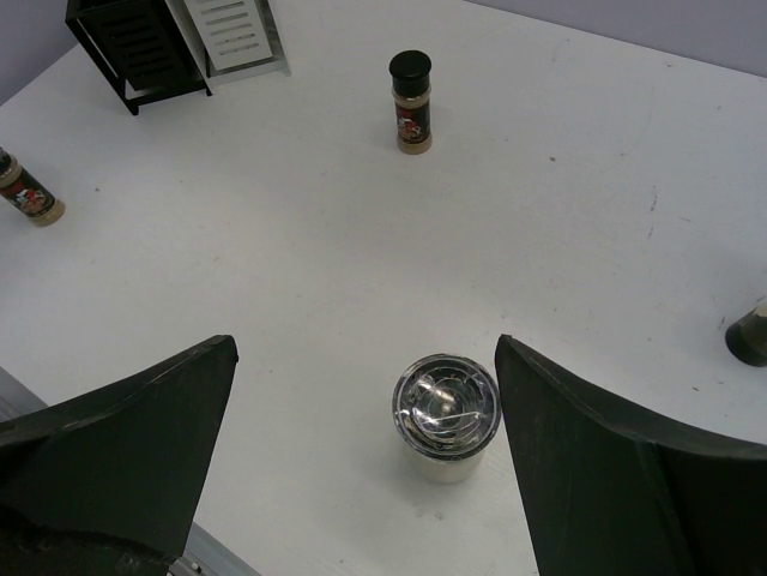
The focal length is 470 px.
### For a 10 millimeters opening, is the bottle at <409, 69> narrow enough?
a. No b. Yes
a

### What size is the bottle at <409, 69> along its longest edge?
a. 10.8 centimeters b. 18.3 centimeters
a

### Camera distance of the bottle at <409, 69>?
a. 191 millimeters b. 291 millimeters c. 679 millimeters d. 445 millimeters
d

